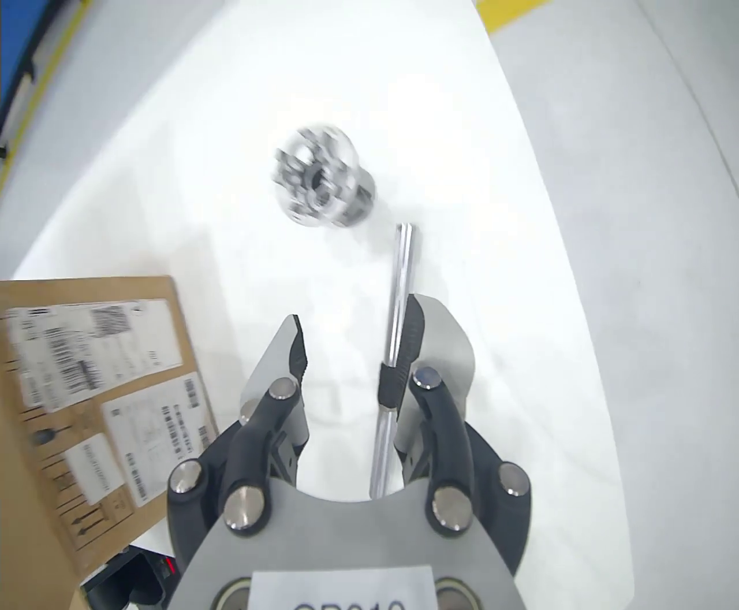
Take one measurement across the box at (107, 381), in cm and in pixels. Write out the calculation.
Physical size ≈ 24.1 cm
Edge pixels: (107, 278), (107, 560)
Size in pixels = 560 - 278 = 282 px
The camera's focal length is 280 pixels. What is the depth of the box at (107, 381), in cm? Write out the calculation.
Depth = focal length × physical size / size in pixels = 280 × 24.1 / 282 = 23.9 cm
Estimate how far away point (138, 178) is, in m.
0.323
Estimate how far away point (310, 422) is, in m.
0.271
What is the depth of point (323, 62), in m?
0.215
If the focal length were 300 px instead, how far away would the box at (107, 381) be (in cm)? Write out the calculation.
Depth = focal length × physical size / size in pixels = 300 × 24.1 / 282 = 25.6 cm
